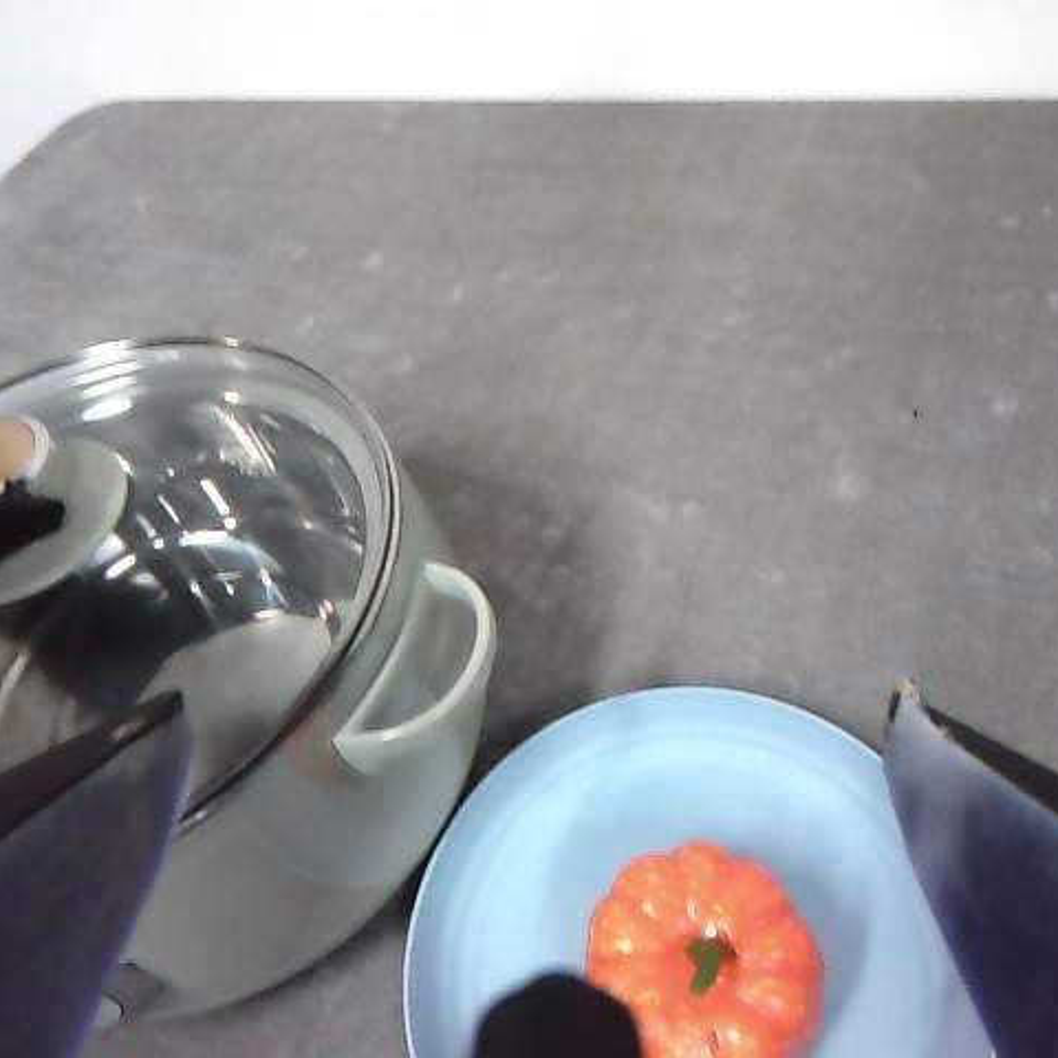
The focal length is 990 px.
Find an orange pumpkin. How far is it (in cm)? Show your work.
Position in the image: (697, 937)
Opposite edges: (589, 949), (816, 949)
Size in pixels = 816 - 589 = 227 px
Real size ≈ 7.0 cm
Distance = focal length · real size / size in pixels = 990 · 7.0 / 227 = 30.5 cm
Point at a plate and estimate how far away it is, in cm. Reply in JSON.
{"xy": [640, 772], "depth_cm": 40.1}
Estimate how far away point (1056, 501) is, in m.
0.44
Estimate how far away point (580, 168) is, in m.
0.69
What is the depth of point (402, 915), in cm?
38.6
